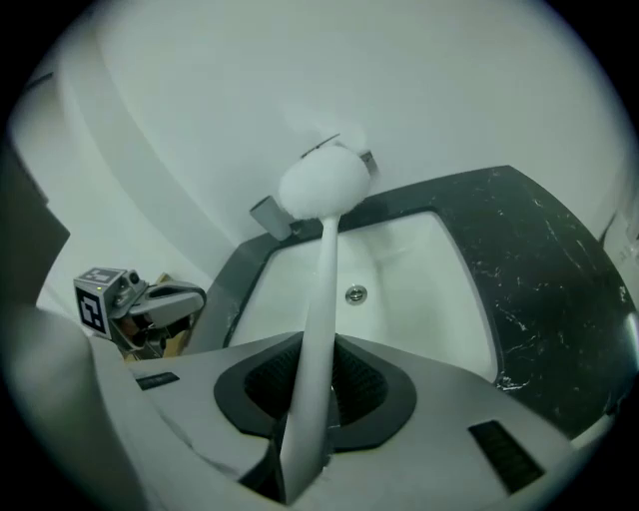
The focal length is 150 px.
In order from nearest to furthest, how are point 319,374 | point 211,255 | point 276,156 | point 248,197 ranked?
1. point 319,374
2. point 276,156
3. point 248,197
4. point 211,255

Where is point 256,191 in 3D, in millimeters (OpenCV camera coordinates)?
(-194, -194, 423)

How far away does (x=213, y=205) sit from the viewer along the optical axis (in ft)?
1.602

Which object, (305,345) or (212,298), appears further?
(212,298)

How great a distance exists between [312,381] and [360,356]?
3.5 cm

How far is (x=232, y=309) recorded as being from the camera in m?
0.372

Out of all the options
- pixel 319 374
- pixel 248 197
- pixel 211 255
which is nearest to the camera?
pixel 319 374

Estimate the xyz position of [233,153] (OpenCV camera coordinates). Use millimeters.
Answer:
(-237, -278, 336)

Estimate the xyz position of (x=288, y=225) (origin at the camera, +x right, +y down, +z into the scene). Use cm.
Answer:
(-9.5, -8.9, 44.8)

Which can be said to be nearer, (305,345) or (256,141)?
(305,345)

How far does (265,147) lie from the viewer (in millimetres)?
321

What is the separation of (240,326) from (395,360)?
364 millimetres

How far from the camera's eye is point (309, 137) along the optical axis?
0.294 m

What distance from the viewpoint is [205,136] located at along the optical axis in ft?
0.969

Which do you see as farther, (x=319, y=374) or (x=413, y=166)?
(x=413, y=166)

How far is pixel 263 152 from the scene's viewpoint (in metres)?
0.331

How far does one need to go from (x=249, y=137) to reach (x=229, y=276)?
17.85 inches

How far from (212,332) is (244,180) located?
457 millimetres

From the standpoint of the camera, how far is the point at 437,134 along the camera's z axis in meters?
0.233

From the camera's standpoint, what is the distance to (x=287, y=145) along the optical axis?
31.4 centimetres

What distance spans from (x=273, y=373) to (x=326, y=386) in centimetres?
3.4

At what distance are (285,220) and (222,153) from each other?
27.2cm

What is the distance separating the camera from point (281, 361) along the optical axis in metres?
0.072
